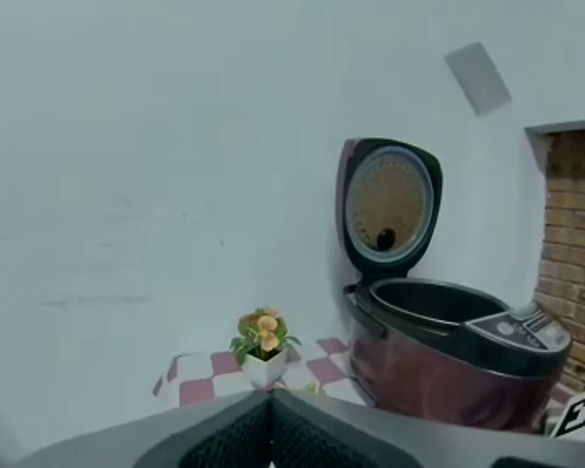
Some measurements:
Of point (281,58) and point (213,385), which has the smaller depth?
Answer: Point (213,385).
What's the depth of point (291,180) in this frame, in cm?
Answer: 56 cm.
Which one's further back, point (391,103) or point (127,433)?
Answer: Point (391,103).
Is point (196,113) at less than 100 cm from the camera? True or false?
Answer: True.
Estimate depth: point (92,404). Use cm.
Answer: 41 cm.
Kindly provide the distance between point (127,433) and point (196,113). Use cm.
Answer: 55 cm.
